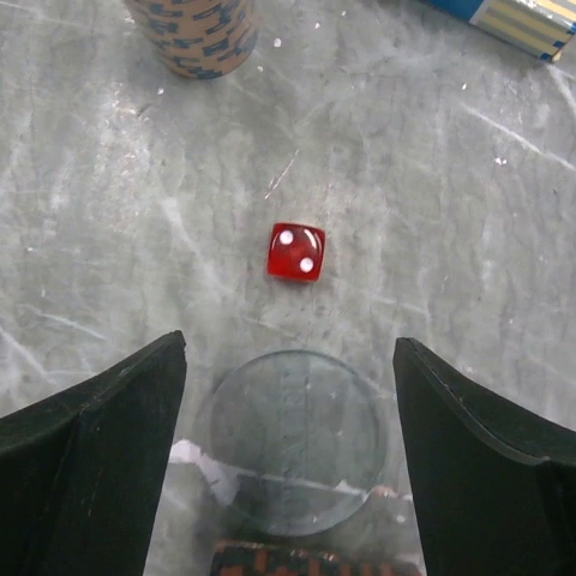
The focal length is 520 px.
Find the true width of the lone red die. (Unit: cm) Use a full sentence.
The physical width of the lone red die comes out to 1.7 cm.
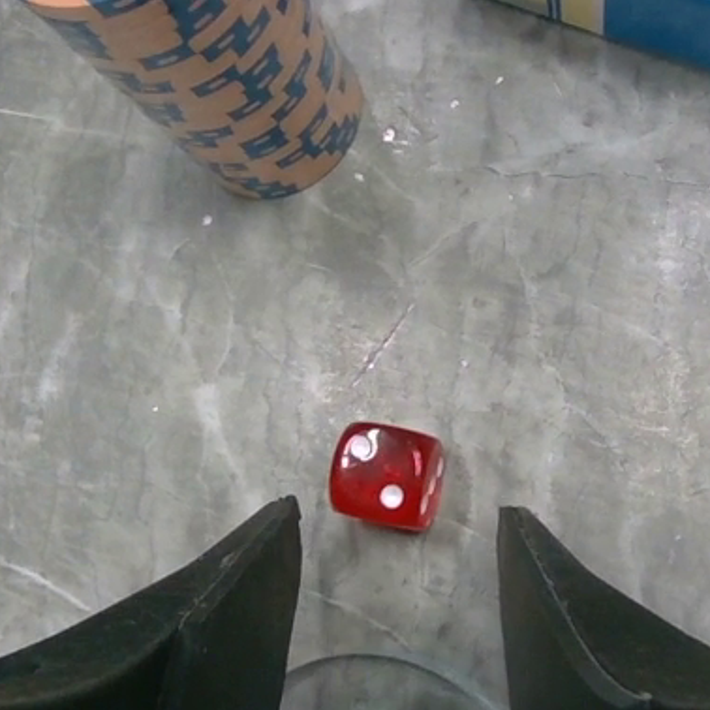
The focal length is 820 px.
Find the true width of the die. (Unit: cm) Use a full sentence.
The physical width of the die comes out to 2.1 cm.
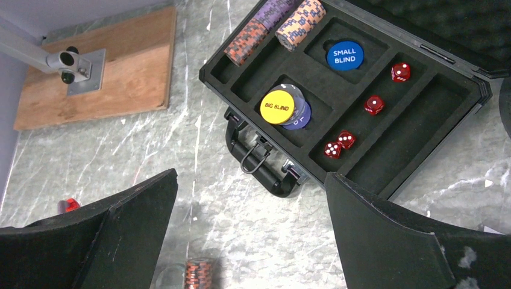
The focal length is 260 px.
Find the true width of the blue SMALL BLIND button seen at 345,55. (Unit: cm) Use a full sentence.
The physical width of the blue SMALL BLIND button seen at 345,55 comes out to 4.9 cm.
